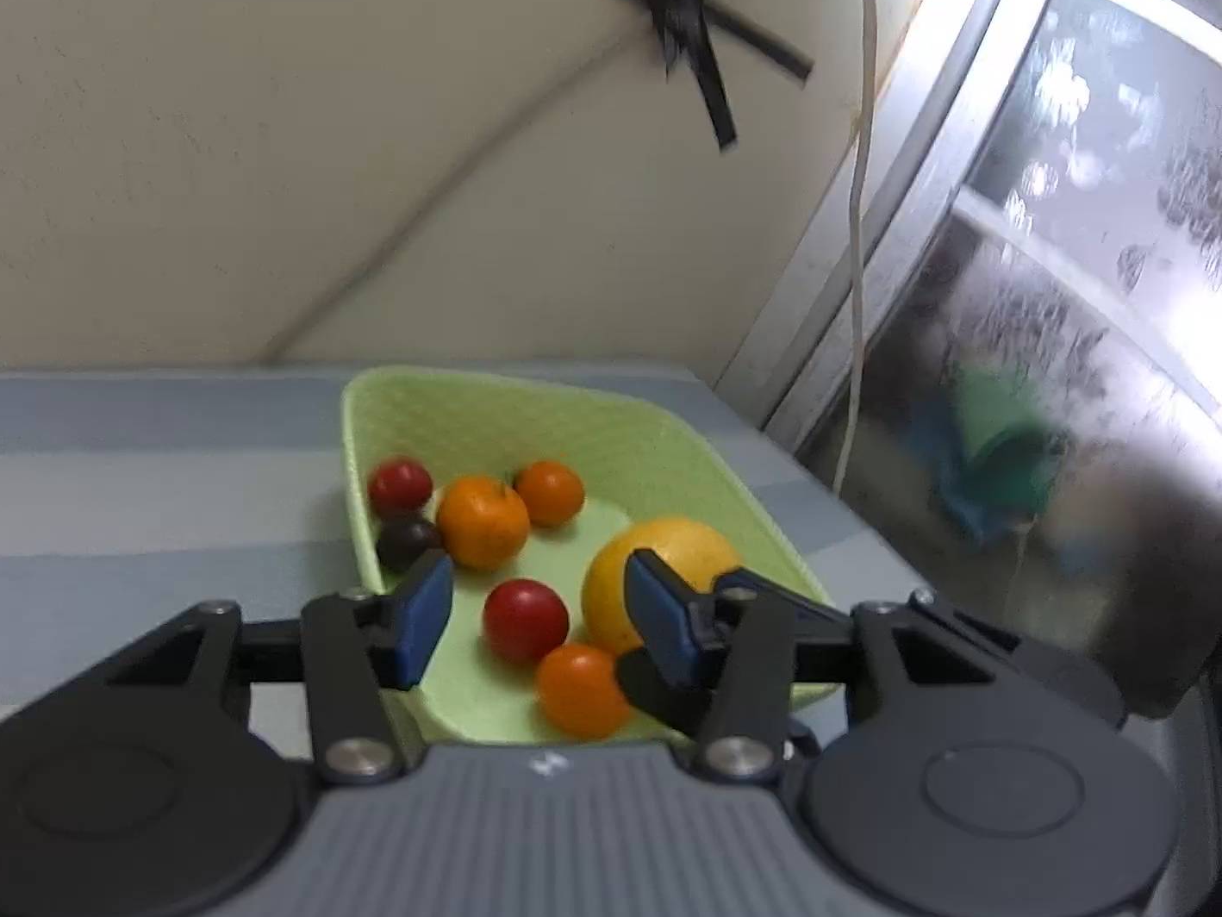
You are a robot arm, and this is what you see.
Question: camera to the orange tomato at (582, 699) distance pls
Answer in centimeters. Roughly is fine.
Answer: approx. 18 centimeters

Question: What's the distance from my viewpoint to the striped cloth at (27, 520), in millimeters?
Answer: approx. 178 millimeters

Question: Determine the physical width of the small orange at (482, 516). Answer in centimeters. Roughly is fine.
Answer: approx. 4 centimeters

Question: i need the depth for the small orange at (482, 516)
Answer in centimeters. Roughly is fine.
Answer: approx. 23 centimeters

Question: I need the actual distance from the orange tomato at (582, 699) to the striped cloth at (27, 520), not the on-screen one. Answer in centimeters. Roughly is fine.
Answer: approx. 21 centimeters

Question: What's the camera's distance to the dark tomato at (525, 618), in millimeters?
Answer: approx. 205 millimeters

